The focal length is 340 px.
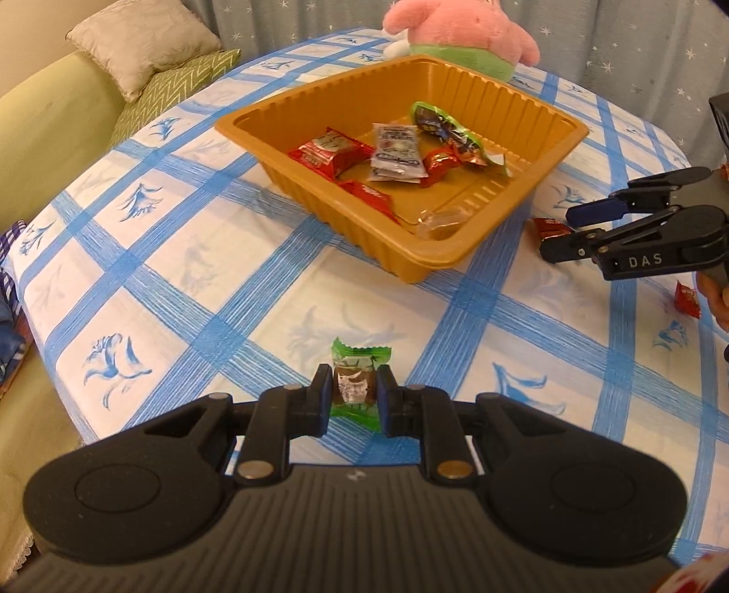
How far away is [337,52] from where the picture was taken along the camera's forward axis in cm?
50.0

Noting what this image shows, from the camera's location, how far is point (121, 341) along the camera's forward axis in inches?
7.33

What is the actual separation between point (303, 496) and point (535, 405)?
0.163m

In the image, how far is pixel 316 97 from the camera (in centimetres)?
26.4

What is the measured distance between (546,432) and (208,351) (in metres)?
0.180

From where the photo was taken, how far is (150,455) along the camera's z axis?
0.056 metres

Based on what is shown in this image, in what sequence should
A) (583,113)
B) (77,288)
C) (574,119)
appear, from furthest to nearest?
1. (583,113)
2. (574,119)
3. (77,288)

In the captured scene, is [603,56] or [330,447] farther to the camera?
[603,56]

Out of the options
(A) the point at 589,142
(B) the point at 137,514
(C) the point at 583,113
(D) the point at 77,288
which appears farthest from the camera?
(C) the point at 583,113

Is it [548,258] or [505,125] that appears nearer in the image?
[548,258]

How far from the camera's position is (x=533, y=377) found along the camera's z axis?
0.181 metres

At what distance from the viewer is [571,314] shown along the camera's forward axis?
0.206m

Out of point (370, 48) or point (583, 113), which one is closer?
point (583, 113)

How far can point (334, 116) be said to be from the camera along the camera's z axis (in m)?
0.288

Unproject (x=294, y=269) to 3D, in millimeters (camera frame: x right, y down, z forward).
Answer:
(-46, -18, 223)

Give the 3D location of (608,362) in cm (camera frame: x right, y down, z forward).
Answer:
(16.5, 4.5, 18.4)

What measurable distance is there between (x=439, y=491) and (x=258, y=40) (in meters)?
1.275

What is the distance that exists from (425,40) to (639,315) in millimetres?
413

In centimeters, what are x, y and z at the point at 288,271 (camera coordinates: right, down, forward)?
(-5.0, -1.7, 22.2)

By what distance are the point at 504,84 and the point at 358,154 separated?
186 millimetres

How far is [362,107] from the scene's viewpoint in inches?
11.96

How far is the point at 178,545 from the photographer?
0.120 ft

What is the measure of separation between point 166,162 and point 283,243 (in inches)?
7.87
